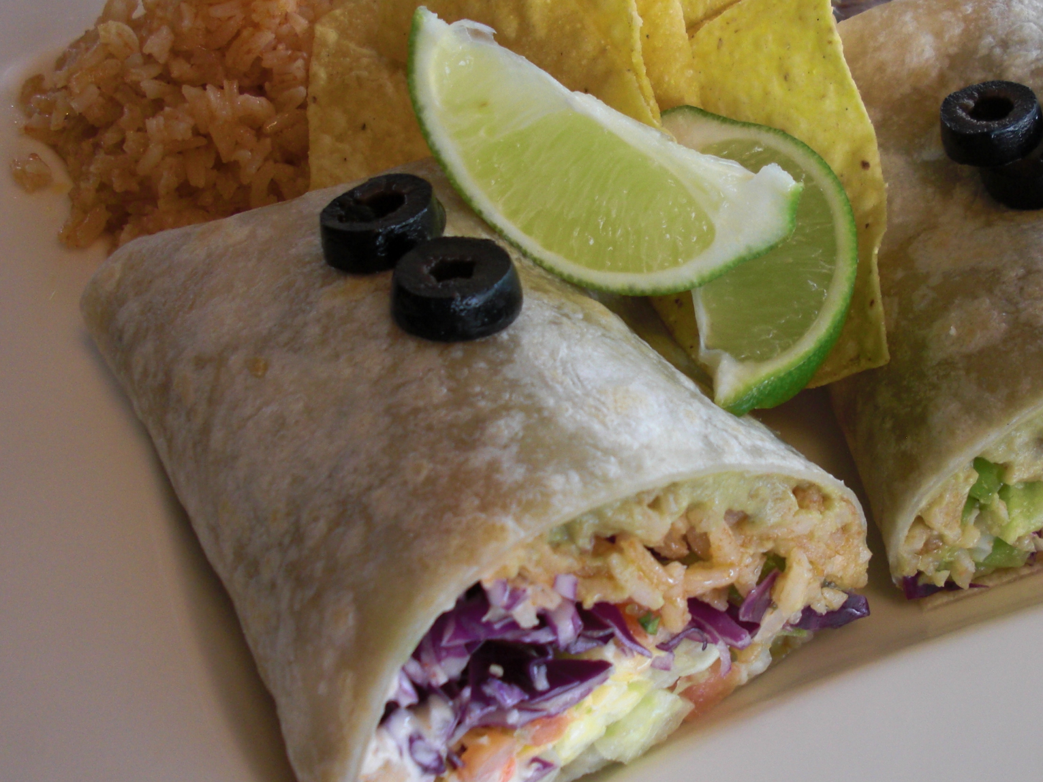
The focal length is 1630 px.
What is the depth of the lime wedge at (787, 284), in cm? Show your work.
Endpoints: (753, 122), (740, 414)
True size ~ 4.9 cm
Size in the image = sqrt((753 - 740)**2 + (414 - 122)**2) = 292 px
Distance from the camera = focal length * true size / size in the image = 1630 * 4.9 / 292 = 27.4 cm
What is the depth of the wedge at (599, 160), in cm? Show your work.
Endpoints: (410, 44), (792, 229)
True size ~ 6.5 cm
Size in the image = sqrt((792 - 410)**2 + (229 - 44)**2) = 424 px
Distance from the camera = focal length * true size / size in the image = 1630 * 6.5 / 424 = 25.0 cm
